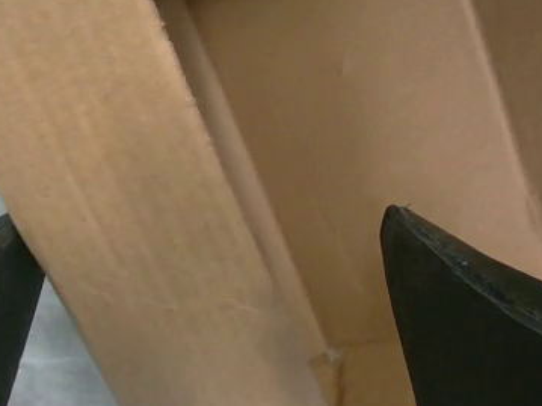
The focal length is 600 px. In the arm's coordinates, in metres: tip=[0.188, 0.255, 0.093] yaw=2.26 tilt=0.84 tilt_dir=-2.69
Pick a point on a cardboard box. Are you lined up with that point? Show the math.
Cardboard box: at (183, 221)
Where the gripper would land if lowered straight down: (211, 219)
Offset right in the picture ≈ -0.012 m
Offset up in the picture ≈ 0.006 m
Picture right, in the arm's axes = (cos(yaw), sin(yaw)) = (cos(2.26), sin(2.26)) = (-0.636, 0.772)
Picture up, in the arm's axes = (-sin(yaw), cos(yaw)) = (-0.772, -0.636)
Move = offset right × picture right + offset up × picture up = -0.012 × (-0.636, 0.772) + 0.006 × (-0.772, -0.636) = (0.003, -0.013) m
New position = tip + move = (0.188, 0.255) + (0.003, -0.013) = (0.191, 0.242) m
Distance to move = √(0.003² + (-0.013)²) = 0.013 m
Lined up (within 0.02 m)? 0.013 < 0.02, so yes
